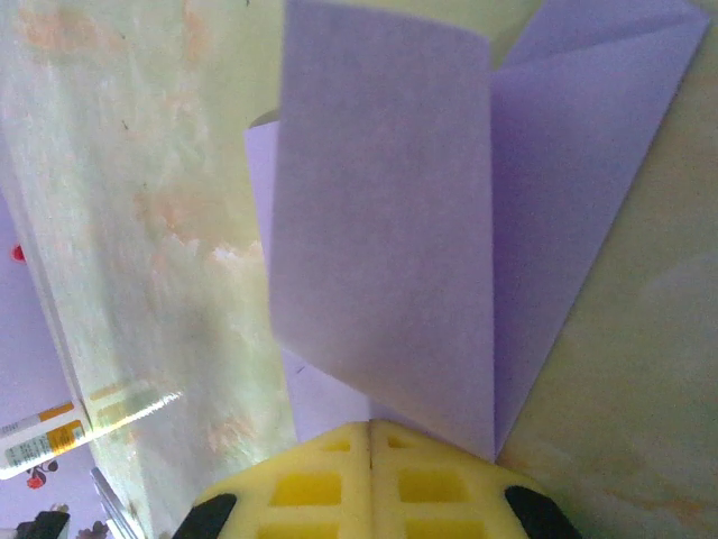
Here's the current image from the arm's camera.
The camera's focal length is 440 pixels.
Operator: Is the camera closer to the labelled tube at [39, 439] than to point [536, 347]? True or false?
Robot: False
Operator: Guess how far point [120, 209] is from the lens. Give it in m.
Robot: 0.187 m
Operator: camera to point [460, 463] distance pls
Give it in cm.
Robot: 7.1 cm
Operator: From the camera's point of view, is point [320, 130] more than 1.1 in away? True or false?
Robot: True
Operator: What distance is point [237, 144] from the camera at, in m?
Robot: 0.105 m
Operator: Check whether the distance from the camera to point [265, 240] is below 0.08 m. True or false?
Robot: False
